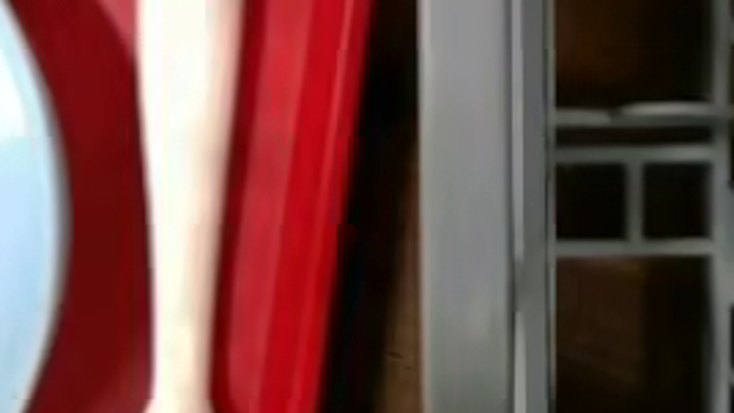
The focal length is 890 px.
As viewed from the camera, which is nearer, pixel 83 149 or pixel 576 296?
pixel 576 296

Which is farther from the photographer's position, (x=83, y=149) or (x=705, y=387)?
(x=83, y=149)

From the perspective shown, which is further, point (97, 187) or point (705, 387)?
point (97, 187)

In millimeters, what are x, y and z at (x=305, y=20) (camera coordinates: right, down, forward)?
(-12, -40, 195)

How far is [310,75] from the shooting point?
19.3 cm

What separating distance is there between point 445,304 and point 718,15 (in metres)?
0.120

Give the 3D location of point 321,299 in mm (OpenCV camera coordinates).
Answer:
(-8, 19, 188)

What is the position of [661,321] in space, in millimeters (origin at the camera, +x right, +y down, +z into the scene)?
(62, 24, 181)

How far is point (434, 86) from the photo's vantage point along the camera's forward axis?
0.083 metres

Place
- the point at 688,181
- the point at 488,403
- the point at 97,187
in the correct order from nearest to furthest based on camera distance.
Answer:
the point at 488,403 < the point at 688,181 < the point at 97,187

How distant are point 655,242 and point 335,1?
83mm

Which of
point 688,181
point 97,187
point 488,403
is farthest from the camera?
point 97,187

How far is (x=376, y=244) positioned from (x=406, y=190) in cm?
1.4

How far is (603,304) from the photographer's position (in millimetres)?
183

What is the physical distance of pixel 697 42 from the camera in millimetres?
179

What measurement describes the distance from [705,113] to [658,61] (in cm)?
1.5

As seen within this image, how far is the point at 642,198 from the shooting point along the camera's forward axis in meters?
0.180

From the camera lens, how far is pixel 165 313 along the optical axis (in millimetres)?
200

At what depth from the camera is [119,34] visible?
0.668 ft

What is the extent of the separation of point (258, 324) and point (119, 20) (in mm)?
73

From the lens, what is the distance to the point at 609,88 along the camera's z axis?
0.183m

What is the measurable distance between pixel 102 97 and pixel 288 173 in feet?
0.147

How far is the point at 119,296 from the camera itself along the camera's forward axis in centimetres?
20.7
